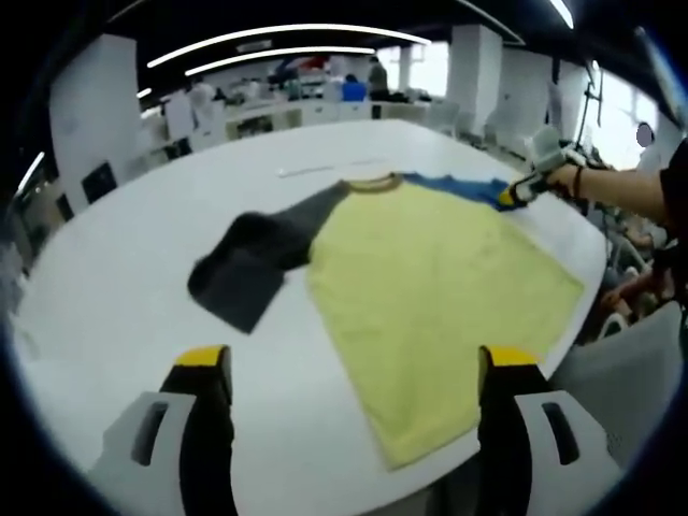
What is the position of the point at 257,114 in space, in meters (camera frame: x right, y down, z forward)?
(-1.000, -1.448, 1.936)

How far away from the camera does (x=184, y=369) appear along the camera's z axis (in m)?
0.069

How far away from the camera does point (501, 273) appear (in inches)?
10.27

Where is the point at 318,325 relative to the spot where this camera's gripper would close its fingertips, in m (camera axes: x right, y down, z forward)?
(-0.031, 0.022, 0.092)

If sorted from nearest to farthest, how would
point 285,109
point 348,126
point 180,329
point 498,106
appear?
point 180,329, point 348,126, point 285,109, point 498,106

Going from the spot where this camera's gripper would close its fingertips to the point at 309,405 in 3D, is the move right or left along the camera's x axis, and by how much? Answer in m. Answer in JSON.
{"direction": "left", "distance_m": 0.033}

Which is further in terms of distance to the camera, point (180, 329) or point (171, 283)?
point (171, 283)

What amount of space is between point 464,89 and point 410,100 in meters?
1.742

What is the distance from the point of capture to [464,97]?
10.149 feet

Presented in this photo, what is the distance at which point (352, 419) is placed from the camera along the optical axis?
0.147 meters

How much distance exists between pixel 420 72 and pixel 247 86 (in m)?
4.229

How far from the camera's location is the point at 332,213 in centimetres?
35.6

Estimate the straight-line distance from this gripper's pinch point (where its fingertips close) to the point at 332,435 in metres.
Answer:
0.095

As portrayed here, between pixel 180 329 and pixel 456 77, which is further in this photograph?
pixel 456 77

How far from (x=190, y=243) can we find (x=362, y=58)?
6.462 meters

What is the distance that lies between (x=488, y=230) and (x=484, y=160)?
1.569 feet

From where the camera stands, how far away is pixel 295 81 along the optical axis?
14.058ft

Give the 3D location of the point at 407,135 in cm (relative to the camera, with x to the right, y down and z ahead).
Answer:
(22.1, -46.5, 81.2)

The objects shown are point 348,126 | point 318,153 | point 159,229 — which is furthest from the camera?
point 348,126

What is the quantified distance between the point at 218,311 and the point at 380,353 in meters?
0.181

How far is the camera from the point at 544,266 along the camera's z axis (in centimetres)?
26.7

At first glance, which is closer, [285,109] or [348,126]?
[348,126]

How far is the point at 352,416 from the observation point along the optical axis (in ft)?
0.490

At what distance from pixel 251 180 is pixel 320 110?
6.599 feet

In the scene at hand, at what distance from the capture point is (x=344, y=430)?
0.140 m

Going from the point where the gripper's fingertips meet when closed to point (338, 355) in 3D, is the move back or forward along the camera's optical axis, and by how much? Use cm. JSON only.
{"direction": "forward", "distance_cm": 6.9}

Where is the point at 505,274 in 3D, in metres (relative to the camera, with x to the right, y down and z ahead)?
(0.208, 0.030, 0.259)
